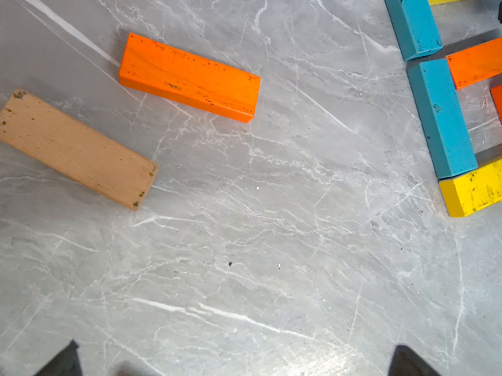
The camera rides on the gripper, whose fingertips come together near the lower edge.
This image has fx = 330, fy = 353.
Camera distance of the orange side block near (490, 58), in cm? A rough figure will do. approx. 29cm
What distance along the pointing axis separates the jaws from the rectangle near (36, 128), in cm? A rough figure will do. approx. 11cm
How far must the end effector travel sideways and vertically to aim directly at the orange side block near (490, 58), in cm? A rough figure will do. 22cm right, 5cm up
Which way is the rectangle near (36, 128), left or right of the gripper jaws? left
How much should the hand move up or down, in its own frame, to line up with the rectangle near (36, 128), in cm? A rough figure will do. 3cm up
